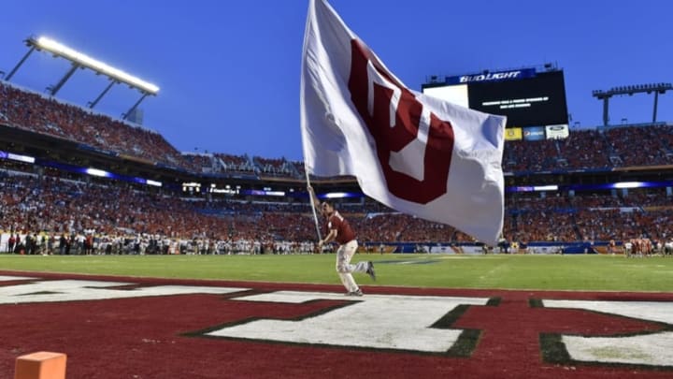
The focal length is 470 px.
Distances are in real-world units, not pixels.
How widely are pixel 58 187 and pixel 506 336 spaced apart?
56407 millimetres

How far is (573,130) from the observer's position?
73.3m

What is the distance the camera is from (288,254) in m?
52.0

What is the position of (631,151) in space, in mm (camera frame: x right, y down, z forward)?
(40850, -5309, 65188)

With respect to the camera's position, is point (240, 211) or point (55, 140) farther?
point (240, 211)

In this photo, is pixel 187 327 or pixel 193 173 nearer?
pixel 187 327

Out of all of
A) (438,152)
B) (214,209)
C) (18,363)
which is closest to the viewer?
(18,363)

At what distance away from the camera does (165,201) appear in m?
67.1

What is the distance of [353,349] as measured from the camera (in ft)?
14.1

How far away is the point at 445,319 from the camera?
19.7 ft

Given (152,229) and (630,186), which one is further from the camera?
(630,186)

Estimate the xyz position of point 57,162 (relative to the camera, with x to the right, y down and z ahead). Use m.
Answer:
(-32.09, -3.12, 54.12)

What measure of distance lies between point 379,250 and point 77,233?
110ft

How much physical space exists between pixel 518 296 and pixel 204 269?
1297 cm

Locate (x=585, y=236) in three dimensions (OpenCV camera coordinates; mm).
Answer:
(29394, 5515, 55531)

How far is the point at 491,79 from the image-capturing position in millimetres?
62281

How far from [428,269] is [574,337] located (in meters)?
14.6

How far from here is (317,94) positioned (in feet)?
23.4

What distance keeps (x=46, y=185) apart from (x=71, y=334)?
174 feet

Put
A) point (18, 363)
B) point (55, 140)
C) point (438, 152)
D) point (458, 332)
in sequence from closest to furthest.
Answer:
point (18, 363), point (458, 332), point (438, 152), point (55, 140)

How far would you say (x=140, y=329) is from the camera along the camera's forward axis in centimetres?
523

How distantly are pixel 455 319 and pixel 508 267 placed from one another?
54.2 ft

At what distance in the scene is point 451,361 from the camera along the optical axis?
386 centimetres
